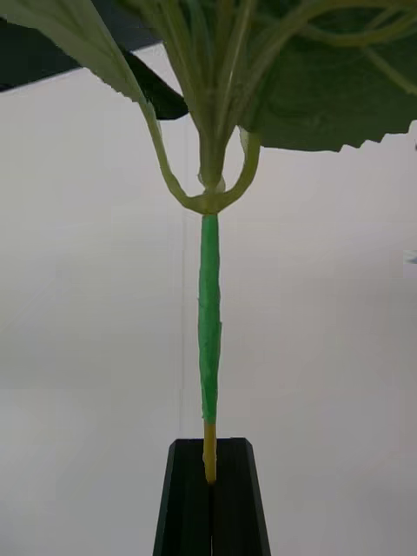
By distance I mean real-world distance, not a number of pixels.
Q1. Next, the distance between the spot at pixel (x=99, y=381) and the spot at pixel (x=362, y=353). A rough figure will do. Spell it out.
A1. twenty-four centimetres

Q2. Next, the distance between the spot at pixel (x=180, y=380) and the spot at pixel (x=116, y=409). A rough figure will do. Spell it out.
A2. eight centimetres

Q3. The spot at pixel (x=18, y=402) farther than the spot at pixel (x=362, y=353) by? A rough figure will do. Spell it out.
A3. thirteen centimetres

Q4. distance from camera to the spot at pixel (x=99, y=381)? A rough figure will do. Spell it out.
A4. thirty-four centimetres

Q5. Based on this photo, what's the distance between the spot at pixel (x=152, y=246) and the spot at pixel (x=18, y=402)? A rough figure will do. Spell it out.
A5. twenty-four centimetres

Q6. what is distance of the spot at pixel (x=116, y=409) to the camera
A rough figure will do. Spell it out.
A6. thirty-three centimetres

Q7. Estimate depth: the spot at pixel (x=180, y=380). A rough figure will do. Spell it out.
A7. thirty centimetres

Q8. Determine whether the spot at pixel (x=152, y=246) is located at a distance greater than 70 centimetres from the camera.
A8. no

